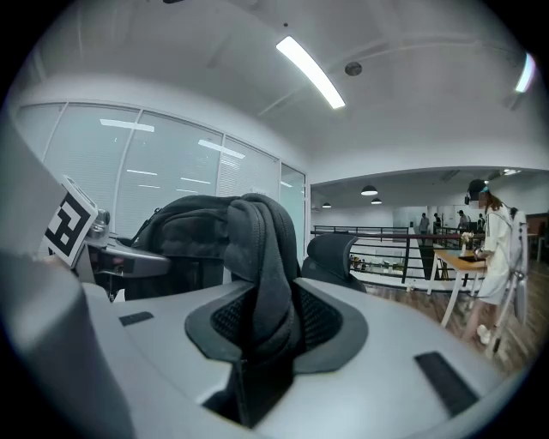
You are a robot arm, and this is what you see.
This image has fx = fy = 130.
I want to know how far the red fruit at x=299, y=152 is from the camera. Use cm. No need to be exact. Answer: I don't see the red fruit anywhere in the frame.
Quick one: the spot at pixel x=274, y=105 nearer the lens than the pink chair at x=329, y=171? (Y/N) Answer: This photo doesn't show any pink chair.
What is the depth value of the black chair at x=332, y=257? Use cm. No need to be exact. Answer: From the viewpoint of this photo, the black chair at x=332, y=257 is 53 cm away.
